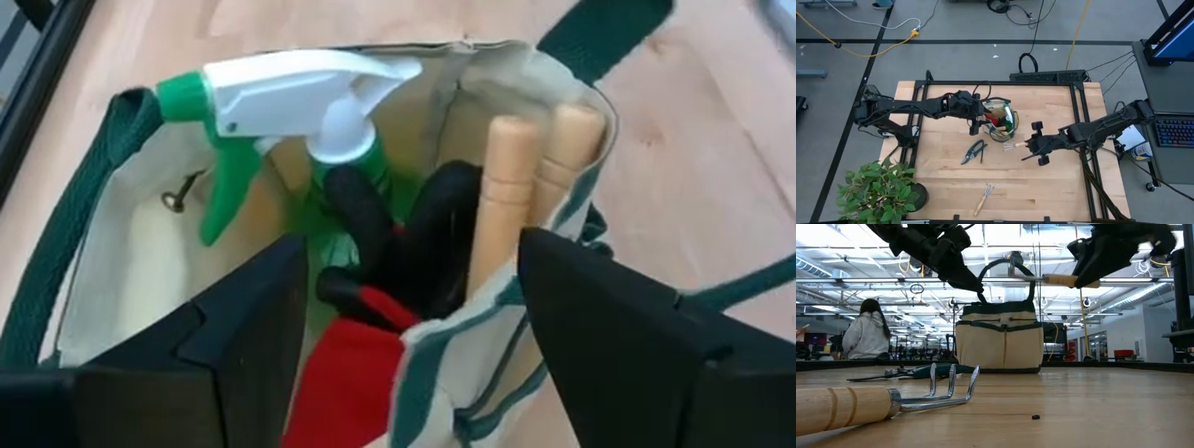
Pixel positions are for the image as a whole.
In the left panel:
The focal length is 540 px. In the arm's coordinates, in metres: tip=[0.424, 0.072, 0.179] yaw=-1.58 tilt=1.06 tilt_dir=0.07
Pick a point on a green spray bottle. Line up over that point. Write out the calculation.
Green spray bottle: pixel (297, 116)
Where the gripper would land: (440, 445)
Error right in the image ≈ -0.036 m
Error up in the image ≈ 0.073 m
Image right, in the arm's axes = (cos(yaw), sin(yaw)) = (cos(-1.58), sin(-1.58)) = (-0.009, -1.000)
Image up, in the arm's axes = (-sin(yaw), cos(yaw)) = (1.000, -0.009)
Move = error right × image right + error up × image up = -0.036 × (-0.009, -1.000) + 0.073 × (1.000, -0.009) = (0.073, 0.035) m
Goal = tip + move = (0.424, 0.072) + (0.073, 0.035) = (0.497, 0.107) m
Length of the move = √(0.073² + 0.035²) = 0.081 m
Lined up before moving (within 0.02 m)? 0.081 ≥ 0.02, so no
